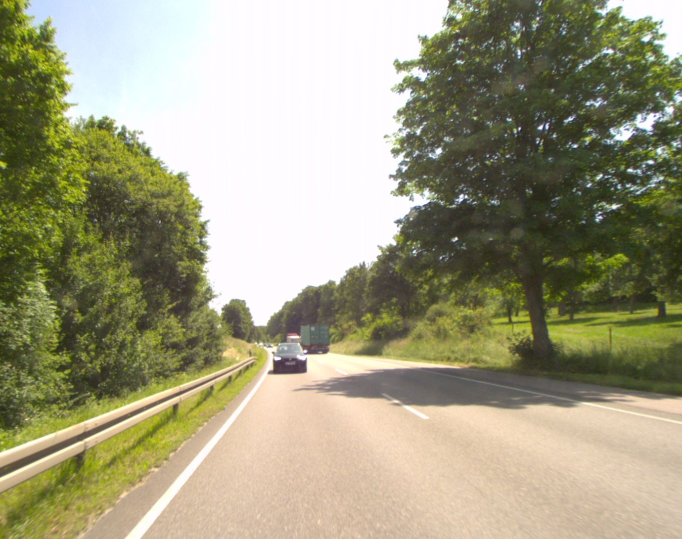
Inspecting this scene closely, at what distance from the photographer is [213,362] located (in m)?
22.8

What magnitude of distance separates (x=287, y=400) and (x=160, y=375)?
629cm

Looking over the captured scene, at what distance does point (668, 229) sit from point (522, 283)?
6.21 m

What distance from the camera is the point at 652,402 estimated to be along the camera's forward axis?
11610 mm

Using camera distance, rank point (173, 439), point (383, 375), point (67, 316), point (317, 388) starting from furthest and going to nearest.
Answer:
point (383, 375), point (317, 388), point (67, 316), point (173, 439)

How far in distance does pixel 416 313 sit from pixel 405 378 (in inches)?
1381

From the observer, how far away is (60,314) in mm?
11039

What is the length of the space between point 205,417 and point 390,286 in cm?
4669

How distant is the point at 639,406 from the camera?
10.7 metres

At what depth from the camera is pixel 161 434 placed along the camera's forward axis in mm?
7264

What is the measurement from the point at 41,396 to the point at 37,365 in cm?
69

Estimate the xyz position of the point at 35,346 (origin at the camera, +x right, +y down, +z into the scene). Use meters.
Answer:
(-6.59, 1.62, 8.91)

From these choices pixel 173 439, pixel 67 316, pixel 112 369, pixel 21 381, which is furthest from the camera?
pixel 112 369

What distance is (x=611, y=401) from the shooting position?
450 inches

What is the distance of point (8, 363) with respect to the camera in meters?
9.06

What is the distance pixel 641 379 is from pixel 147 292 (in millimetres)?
18586

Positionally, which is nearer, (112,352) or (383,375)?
(112,352)

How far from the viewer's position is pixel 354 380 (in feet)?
62.1

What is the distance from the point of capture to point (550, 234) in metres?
18.9

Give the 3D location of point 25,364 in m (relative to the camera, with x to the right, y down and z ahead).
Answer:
(-6.83, 2.01, 8.85)

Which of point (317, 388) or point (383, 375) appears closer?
point (317, 388)

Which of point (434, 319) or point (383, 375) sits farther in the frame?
point (434, 319)

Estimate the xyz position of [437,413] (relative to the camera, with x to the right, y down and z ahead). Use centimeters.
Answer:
(213, 324, 997)
